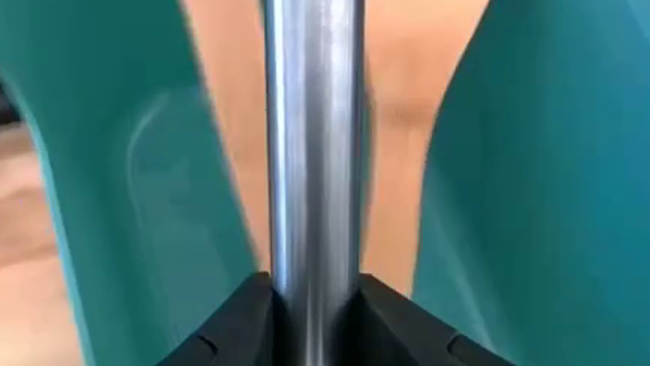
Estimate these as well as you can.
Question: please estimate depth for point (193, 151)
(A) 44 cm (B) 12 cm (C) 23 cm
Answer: (C)

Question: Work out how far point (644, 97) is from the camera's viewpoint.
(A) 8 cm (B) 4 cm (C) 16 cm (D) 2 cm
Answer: (C)

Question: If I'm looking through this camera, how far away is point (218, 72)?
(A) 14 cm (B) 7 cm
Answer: (A)

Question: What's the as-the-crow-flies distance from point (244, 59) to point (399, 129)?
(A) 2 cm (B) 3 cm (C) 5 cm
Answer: (C)

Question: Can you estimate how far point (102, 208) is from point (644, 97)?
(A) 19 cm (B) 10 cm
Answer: (A)

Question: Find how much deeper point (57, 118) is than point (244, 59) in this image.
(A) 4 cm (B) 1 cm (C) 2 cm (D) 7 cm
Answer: (C)

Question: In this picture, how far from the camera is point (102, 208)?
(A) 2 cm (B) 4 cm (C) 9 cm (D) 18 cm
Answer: (D)

